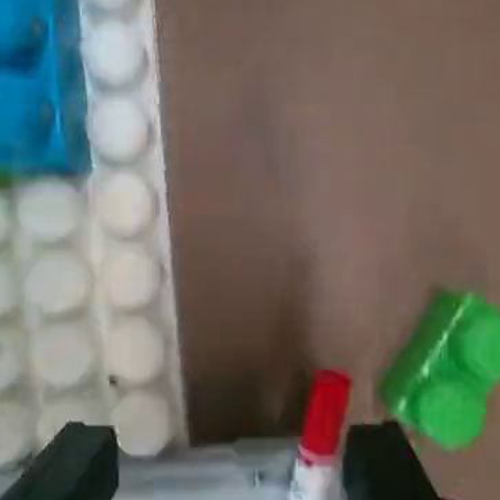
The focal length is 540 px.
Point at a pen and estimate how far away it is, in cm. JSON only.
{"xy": [322, 420], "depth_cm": 21.2}
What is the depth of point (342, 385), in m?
0.212
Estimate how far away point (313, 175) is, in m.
0.262
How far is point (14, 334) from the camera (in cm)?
23.0
